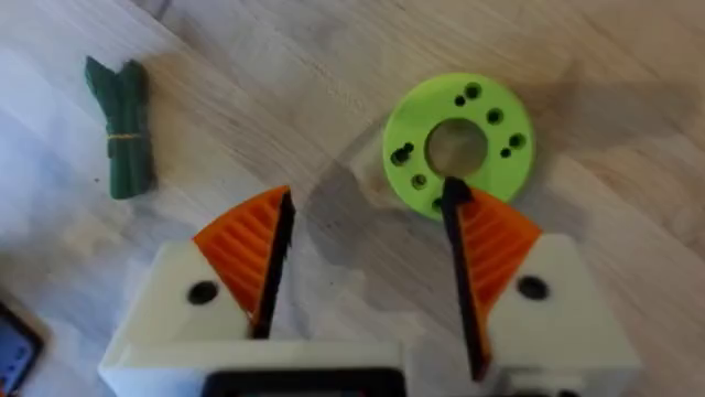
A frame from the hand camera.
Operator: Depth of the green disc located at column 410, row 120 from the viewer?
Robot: 24.4 cm.
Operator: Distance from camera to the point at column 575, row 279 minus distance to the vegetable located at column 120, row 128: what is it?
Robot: -12.5 cm.
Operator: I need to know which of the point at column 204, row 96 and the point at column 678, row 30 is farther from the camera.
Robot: The point at column 204, row 96.
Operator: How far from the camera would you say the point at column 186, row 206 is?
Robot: 30.2 cm.
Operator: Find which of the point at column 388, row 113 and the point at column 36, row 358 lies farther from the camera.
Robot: The point at column 36, row 358.
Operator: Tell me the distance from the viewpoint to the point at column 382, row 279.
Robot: 28.2 cm.
